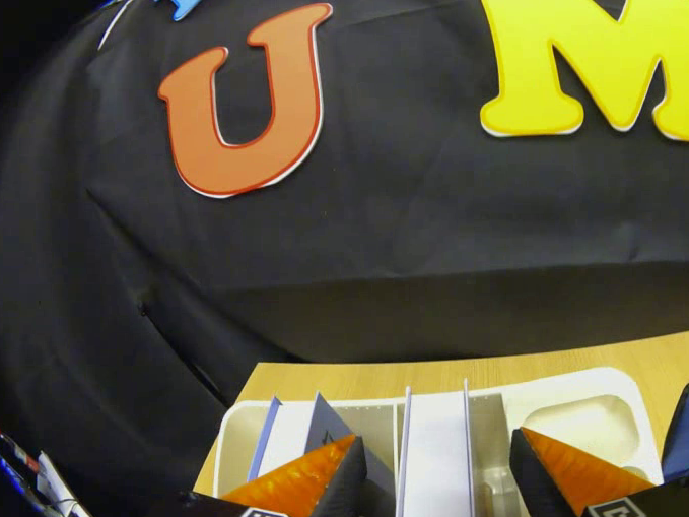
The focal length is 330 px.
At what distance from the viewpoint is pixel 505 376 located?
1.273ft

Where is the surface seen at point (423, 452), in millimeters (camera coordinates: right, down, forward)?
(32, 105, 124)

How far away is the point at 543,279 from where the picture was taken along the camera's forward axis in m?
0.34

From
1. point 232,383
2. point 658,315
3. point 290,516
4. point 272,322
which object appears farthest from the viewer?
point 232,383

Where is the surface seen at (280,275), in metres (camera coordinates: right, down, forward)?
(-0.095, 0.026, 0.467)

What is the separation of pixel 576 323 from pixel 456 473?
0.37m

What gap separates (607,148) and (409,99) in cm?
23.1

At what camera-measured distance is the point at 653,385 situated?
24.5 cm

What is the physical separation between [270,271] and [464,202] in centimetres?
28.9

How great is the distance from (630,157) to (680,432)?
0.39 meters

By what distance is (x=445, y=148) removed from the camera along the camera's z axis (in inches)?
12.83

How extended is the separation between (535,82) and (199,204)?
0.47 meters

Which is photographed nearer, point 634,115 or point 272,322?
point 634,115

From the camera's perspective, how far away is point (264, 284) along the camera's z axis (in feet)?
1.59

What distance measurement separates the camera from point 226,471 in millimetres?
210

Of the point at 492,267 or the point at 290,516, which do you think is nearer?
the point at 290,516

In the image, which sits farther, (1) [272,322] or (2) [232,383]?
(2) [232,383]

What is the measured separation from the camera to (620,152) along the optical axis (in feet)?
0.79

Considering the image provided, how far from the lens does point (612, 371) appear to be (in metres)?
0.16

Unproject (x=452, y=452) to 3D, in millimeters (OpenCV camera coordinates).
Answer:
(44, 103, 118)

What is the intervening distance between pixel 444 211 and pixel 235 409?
322 mm

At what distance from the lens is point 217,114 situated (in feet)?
1.26

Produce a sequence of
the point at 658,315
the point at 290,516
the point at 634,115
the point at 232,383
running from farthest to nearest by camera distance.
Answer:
1. the point at 232,383
2. the point at 658,315
3. the point at 634,115
4. the point at 290,516
